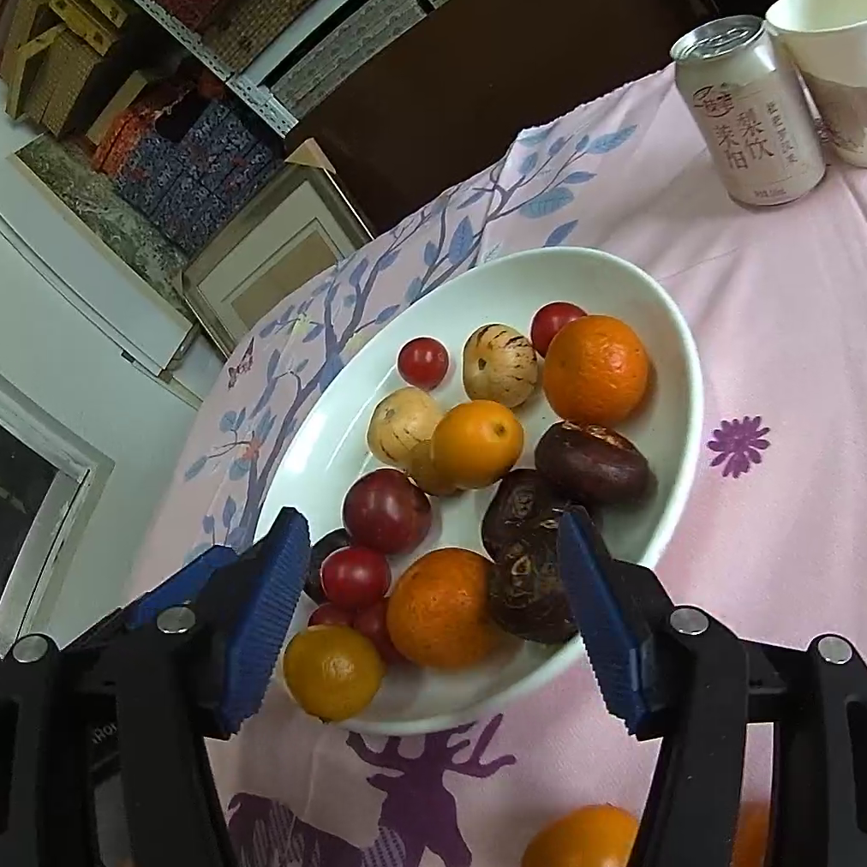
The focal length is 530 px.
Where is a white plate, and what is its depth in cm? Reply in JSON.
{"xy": [328, 451], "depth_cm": 33.3}
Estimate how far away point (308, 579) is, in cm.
24.4
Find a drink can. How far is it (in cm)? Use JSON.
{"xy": [742, 92], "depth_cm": 18.2}
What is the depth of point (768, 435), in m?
0.166
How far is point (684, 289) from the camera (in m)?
0.236
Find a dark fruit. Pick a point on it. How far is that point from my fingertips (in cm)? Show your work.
Where the fingertips would meet: at (438, 530), depth ~ 12.9 cm
Dark fruit: at (385, 513), depth ~ 22.3 cm
Forward = object depth - fingertip depth = 22.3 - 12.9 = 9.4 cm
Right of the fingertips ~ -2.2 cm
Down from the fingertips ~ 1.9 cm
Straight-line distance = sqrt(forward**2 + right**2 + down**2) = sqrt(9.4**2 + (-2.2)**2 + 1.9**2) = 9.8 cm
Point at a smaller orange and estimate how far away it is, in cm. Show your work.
Location: (475, 444)
Edge pixels: (444, 475), (510, 409)
Size in the image = sqrt((510 - 444)**2 + (475 - 409)**2) = 93 px
Real size ~ 3.9 cm
Distance from the camera = focal length * real size / size in the image = 530 * 3.9 / 93 = 22.2 cm
